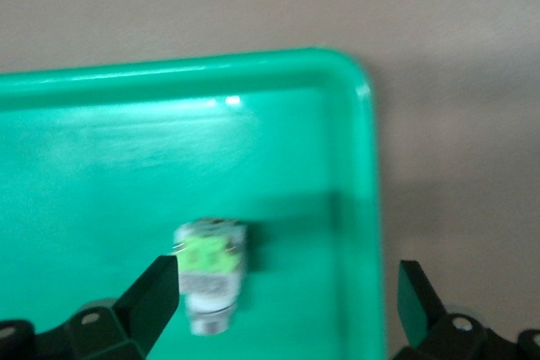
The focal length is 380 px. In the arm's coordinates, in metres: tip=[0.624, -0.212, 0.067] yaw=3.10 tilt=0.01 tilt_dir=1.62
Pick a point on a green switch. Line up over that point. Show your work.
Green switch: pixel (213, 274)
Going straight down, the gripper lands at: (295, 229)
Error right in the image: about -0.044 m
Error up in the image: about -0.015 m
Image right, in the arm's axes = (cos(yaw), sin(yaw)) = (cos(3.10), sin(3.10)) = (-0.999, 0.042)
Image up, in the arm's axes = (-sin(yaw), cos(yaw)) = (-0.042, -0.999)
Move = error right * image right + error up * image up = -0.044 * (-0.999, 0.042) + (-0.015) * (-0.042, -0.999) = (0.045, 0.013) m
Target = tip + move = (0.624, -0.212) + (0.045, 0.013) = (0.669, -0.199) m
Distance to move = sqrt(0.045^2 + 0.013^2) = 0.047 m
Lined up before moving (within 0.02 m)? 0.047 >= 0.02, so no
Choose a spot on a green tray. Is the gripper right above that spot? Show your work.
Green tray: pixel (115, 146)
Going straight down, the gripper lands at: (295, 229)
Error right in the image: about -0.108 m
Error up in the image: about 0.055 m
Image right, in the arm's axes = (cos(yaw), sin(yaw)) = (cos(3.10), sin(3.10)) = (-0.999, 0.042)
Image up, in the arm's axes = (-sin(yaw), cos(yaw)) = (-0.042, -0.999)
Move = error right * image right + error up * image up = -0.108 * (-0.999, 0.042) + 0.055 * (-0.042, -0.999) = (0.106, -0.059) m
Target = tip + move = (0.624, -0.212) + (0.106, -0.059) = (0.730, -0.271) m
Distance to move = sqrt(0.106^2 + (-0.059)^2) = 0.121 m
Lined up (within 0.02 m)? 0.121 >= 0.02, so no
